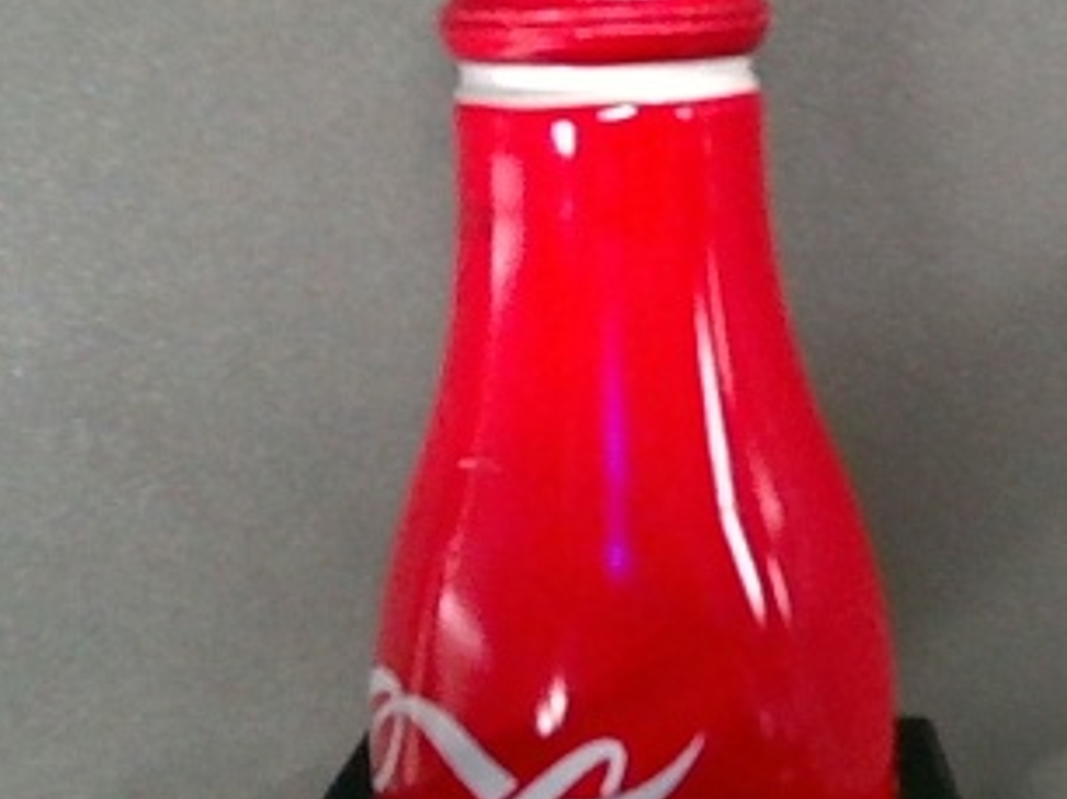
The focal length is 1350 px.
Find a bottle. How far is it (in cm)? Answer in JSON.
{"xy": [629, 685], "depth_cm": 10.2}
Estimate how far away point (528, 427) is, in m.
0.104
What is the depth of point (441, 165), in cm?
14.7
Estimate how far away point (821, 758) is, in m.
0.110
